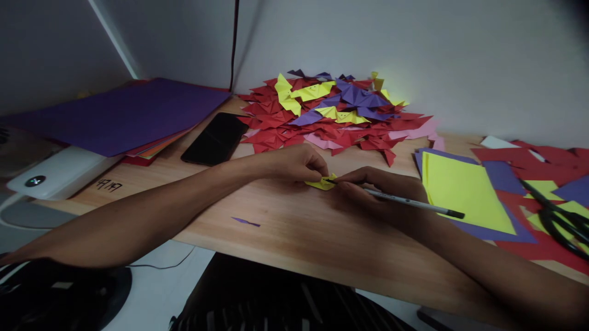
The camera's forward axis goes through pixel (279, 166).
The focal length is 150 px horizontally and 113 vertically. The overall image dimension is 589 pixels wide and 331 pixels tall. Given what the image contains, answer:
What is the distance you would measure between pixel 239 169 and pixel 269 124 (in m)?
0.16

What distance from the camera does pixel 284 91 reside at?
0.27 metres

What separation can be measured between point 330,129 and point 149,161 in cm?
33.0

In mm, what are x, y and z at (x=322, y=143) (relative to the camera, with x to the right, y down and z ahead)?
(84, -58, 283)

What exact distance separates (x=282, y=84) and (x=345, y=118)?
14.6 centimetres

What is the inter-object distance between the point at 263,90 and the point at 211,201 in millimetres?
313

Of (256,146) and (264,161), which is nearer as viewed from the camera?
(264,161)

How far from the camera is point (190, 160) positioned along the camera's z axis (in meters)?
0.24

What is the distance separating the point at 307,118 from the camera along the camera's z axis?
0.873 feet

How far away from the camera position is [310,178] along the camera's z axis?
0.19m

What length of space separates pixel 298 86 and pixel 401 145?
256 millimetres

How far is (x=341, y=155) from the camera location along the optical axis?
280 mm

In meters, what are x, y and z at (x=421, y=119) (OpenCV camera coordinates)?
(0.295, -0.126, 0.302)

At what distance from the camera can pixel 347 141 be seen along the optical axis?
0.915 ft

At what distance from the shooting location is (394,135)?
302mm

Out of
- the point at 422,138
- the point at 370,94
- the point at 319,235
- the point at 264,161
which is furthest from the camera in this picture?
the point at 422,138

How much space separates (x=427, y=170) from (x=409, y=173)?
0.088ft

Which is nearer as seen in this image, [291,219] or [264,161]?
[264,161]

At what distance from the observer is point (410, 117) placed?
299 mm

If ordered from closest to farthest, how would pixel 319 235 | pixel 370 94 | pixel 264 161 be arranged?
pixel 264 161
pixel 319 235
pixel 370 94

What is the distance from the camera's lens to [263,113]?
0.30 meters

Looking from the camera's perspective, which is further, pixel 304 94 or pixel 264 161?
pixel 304 94

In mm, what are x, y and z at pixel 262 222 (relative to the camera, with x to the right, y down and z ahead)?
(-23, 103, 200)
